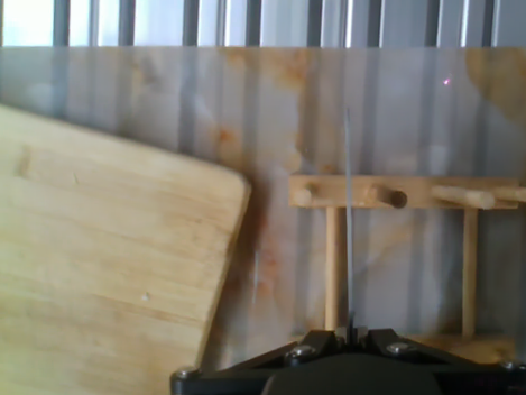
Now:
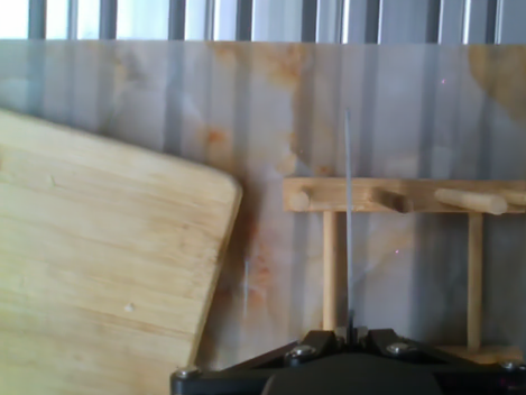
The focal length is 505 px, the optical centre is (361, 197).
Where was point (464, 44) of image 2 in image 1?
[462, 47]
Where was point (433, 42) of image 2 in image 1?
[432, 45]
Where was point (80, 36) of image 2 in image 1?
[100, 43]
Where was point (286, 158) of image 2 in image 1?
[292, 157]
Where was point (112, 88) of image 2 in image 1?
[130, 91]
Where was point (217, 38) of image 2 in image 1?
[227, 44]
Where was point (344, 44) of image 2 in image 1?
[348, 48]
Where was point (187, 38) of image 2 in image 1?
[200, 44]
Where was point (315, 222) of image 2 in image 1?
[319, 217]
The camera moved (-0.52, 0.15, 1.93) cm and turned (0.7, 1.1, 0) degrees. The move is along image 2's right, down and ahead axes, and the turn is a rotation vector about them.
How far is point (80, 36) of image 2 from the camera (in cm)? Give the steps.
In image 1: (100, 43)
Lens distortion: small
Without the rotation = (100, 43) rotated by (-0.7, -1.1, 0) degrees = (89, 48)
Parallax in y = 48 - 36 = 12 px
Pixels from centre = 48 - 197 = -149 px
Depth = (focal length * move down - pixels from centre * move ahead) / parallax = (505 * 0.15 - (-149) * 1.93) / 12 = (75.75 - (-287.57)) / 12 = 363.32 / 12 = 30.3 cm
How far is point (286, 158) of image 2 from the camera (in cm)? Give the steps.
In image 1: (292, 157)
Lens distortion: small
Without the rotation = (292, 157) rotated by (-0.7, -1.1, 0) degrees = (282, 163)
Parallax in y = 163 - 158 = 5 px, too small to triangulate
Estimated depth ≈ 32.1 cm
